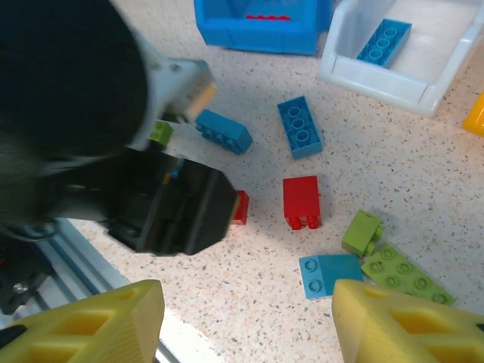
If a card slides sideways across the lens and the blue brick near (305,141) is still visible after the blue lego near (386,44) is hidden, which side did the card come from, left or right?
right

If you cut the photo vertically between the blue lego near (386,44) and the blue brick near (305,141), would the blue brick near (305,141) be on the right-hand piece?
no

If the image is covered over from the bottom upward, is the blue brick near (305,141) hidden before the blue lego near (386,44)?
yes

